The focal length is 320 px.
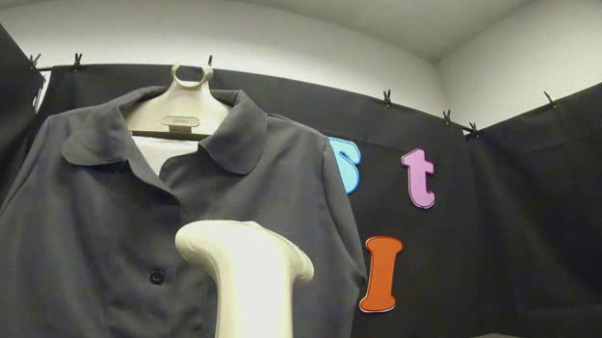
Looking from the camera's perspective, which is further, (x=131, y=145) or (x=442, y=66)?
(x=442, y=66)

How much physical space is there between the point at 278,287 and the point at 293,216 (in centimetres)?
22.4

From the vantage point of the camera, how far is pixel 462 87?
2.318 meters

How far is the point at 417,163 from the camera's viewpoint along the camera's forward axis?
1335 millimetres

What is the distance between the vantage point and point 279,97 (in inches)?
49.96

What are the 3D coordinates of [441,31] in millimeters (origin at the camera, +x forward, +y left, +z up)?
(2320, -1262, 1439)

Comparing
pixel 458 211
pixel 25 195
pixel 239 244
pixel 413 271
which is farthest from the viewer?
pixel 458 211

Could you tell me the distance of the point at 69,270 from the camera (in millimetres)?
239

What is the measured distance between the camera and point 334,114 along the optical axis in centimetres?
131.6

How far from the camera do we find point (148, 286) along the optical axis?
26.1 cm

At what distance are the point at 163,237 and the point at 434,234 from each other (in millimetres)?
1175

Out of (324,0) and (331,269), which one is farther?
(324,0)

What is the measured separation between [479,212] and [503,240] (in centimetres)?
20.2

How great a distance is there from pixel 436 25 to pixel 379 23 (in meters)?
0.501

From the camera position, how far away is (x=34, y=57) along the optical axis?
101.6 cm

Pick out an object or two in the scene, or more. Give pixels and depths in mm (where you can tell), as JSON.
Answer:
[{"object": "pale hanger", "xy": [181, 109]}, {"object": "dark grey button-up shirt", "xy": [84, 258], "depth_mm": 253}]

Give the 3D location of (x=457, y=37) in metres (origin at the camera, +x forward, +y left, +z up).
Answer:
(2.327, -1.416, 1.414)

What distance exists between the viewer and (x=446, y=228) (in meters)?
1.240
